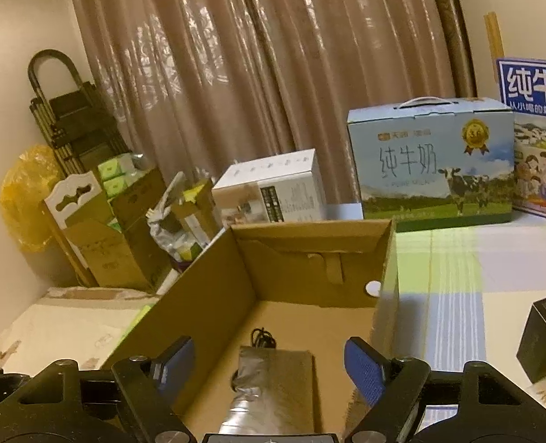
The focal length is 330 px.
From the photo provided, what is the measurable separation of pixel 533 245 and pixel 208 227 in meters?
0.98

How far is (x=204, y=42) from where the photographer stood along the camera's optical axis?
140.0 centimetres

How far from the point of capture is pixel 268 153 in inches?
63.60

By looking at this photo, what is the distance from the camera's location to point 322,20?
1.21 metres

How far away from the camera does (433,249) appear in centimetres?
48.1

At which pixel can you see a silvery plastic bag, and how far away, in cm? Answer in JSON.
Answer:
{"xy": [276, 383], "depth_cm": 28.7}

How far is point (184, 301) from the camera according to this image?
0.35 meters

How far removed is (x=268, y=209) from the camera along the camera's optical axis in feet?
1.89

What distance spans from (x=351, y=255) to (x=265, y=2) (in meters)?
1.30

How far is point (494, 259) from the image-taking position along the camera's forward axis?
415mm

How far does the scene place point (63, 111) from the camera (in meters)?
1.50

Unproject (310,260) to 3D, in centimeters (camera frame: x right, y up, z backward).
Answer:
(4.5, -4.7, -40.5)

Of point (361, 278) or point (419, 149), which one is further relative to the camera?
point (419, 149)

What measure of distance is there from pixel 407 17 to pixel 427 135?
998 mm

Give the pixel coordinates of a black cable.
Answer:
(263, 339)

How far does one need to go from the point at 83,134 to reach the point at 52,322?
3.382ft

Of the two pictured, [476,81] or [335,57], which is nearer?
[476,81]

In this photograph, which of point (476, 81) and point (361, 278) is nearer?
point (361, 278)

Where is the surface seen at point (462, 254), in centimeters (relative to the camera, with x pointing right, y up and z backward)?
(28.9, -4.2, -44.8)
